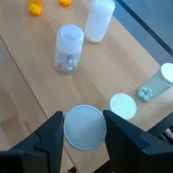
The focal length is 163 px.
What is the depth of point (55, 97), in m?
0.22
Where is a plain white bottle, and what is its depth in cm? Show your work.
Location: (99, 19)
Edge pixels: (88, 17), (109, 22)
Size in the image = √((109 − 88)² + (22 − 17)²) = 22 px
Real size ≈ 3.2 cm
Distance from the camera = focal length × real size / size in the image = 163 × 3.2 / 22 = 23.7 cm
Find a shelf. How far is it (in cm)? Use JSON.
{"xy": [116, 74], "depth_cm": 24.4}
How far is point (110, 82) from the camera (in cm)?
23.7
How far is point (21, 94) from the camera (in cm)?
37.1
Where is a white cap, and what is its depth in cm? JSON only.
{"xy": [84, 127], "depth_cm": 9.8}
